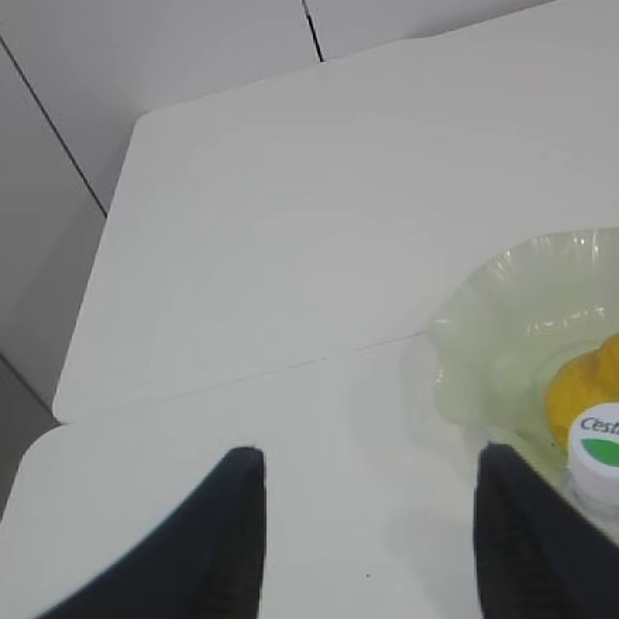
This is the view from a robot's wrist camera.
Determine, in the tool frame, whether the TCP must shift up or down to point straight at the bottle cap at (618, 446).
down

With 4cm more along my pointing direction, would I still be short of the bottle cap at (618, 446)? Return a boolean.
true

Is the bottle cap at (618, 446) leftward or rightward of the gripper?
right

